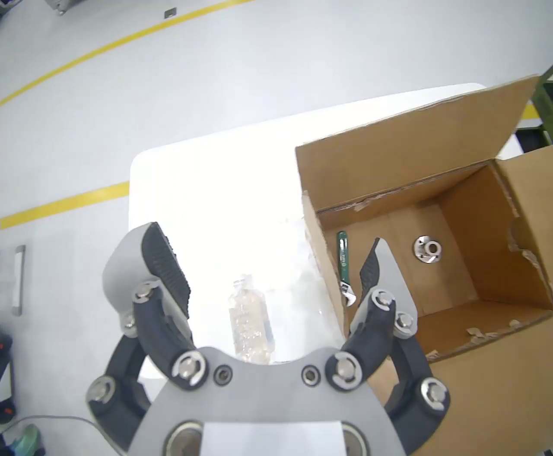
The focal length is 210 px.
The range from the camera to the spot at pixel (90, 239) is 126.1 cm.
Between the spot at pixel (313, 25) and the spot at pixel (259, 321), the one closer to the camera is the spot at pixel (259, 321).
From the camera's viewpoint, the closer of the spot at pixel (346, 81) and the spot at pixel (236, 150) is the spot at pixel (236, 150).
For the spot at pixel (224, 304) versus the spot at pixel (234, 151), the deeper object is the spot at pixel (234, 151).
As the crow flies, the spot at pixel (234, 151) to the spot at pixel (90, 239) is 129.6 cm.
